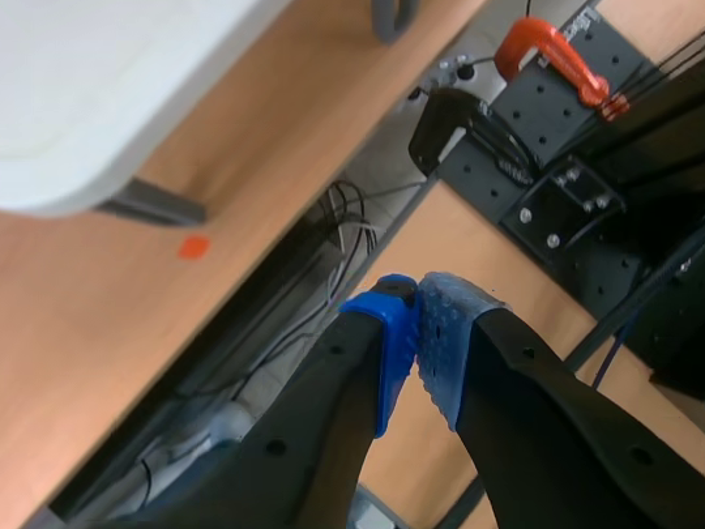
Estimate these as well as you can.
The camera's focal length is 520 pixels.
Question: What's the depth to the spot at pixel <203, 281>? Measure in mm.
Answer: 461

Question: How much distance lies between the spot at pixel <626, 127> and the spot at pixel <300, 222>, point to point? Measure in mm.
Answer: 401

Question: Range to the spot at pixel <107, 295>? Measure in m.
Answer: 0.465

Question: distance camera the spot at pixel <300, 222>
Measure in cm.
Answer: 63.0

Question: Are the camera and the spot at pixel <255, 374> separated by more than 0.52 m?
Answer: Yes

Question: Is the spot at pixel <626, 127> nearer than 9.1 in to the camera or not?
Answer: No

